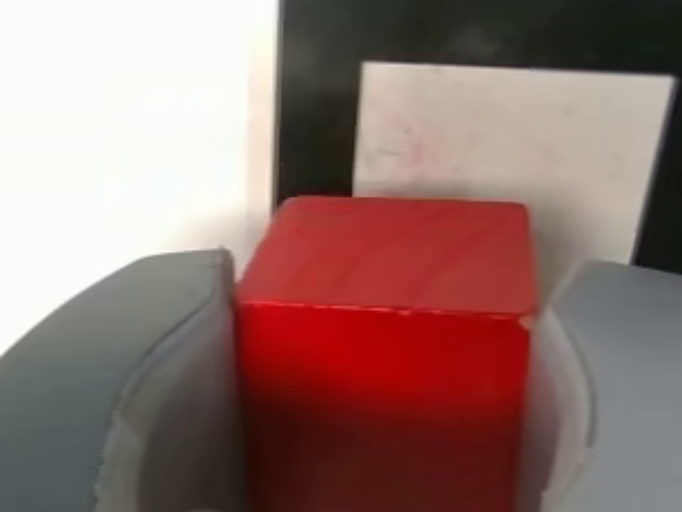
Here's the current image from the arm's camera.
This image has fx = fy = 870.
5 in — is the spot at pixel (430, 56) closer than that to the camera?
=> nope
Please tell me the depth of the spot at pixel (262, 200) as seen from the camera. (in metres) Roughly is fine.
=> 0.20 m
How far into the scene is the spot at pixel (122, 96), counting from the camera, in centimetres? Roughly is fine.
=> 19 cm
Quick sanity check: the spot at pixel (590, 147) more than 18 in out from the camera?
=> nope
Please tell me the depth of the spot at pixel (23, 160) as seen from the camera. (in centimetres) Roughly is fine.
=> 20 cm
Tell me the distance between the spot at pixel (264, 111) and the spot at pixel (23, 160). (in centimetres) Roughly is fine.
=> 6 cm
